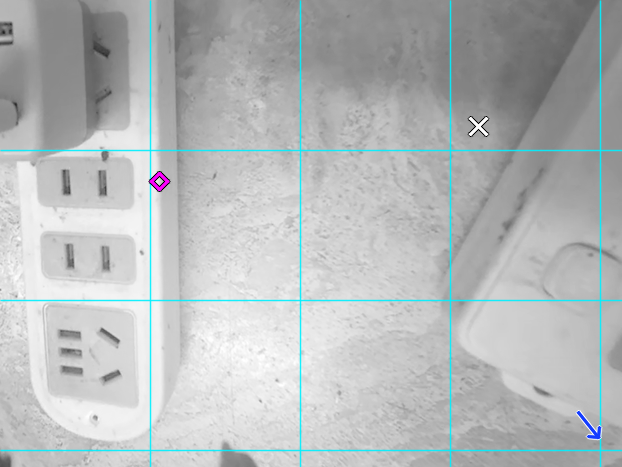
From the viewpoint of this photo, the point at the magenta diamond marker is 0.176 m away.
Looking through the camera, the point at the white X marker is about 0.202 m away.
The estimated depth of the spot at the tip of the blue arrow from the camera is 0.231 m.
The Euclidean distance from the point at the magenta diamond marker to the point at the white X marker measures 0.102 m.
